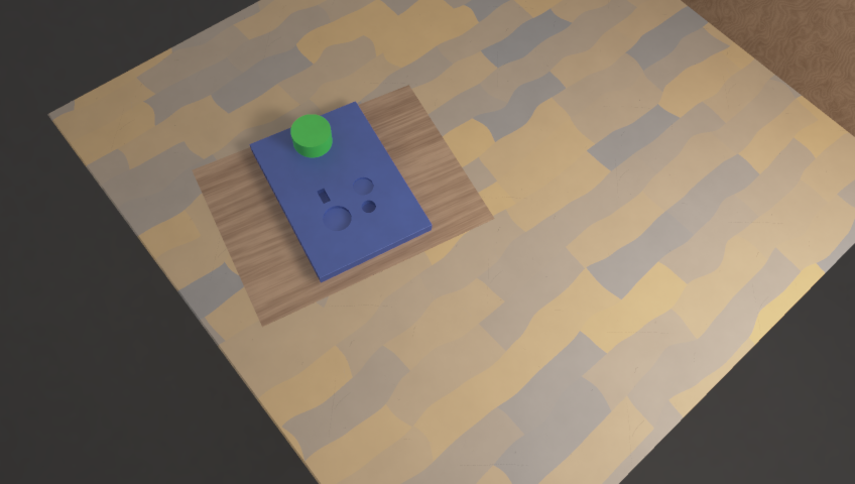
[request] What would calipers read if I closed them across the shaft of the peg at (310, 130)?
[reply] 5 centimetres
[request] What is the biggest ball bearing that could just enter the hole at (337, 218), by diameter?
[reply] 4 centimetres
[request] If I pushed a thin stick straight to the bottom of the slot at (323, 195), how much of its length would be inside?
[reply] 1 centimetre
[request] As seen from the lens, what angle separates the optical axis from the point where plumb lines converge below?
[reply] 25°
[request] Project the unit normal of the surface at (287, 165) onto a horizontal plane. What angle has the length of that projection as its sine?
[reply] 0°
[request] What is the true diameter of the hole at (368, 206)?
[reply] 2 centimetres
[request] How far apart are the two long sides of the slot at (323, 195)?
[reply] 1 centimetre
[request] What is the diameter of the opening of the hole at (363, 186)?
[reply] 3 centimetres
